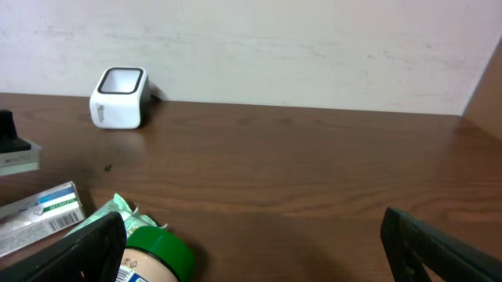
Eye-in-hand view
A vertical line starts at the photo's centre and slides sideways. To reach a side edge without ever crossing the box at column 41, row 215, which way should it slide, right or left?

right

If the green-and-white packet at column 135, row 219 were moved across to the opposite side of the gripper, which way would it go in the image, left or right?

right

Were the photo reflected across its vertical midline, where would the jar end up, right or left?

right

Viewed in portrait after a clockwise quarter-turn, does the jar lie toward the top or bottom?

top

